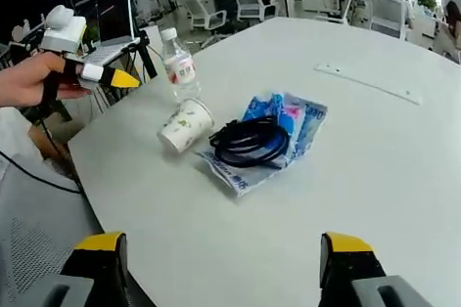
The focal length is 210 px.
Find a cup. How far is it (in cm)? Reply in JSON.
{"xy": [192, 120], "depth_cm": 33.0}
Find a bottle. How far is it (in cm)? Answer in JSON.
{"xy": [176, 56], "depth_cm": 37.3}
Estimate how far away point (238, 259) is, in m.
0.206
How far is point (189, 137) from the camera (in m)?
0.329
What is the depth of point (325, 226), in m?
0.207
